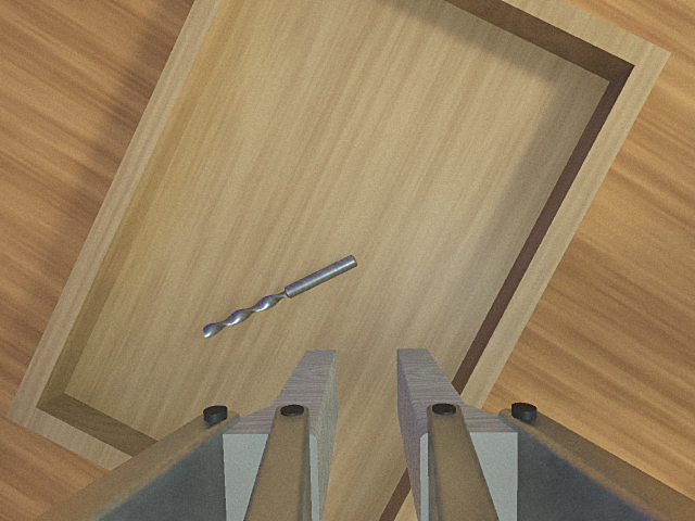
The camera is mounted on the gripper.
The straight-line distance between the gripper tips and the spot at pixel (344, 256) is 1.7 inches.
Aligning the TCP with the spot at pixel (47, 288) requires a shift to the left.
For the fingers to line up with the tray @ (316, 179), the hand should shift 0.7 inches left.
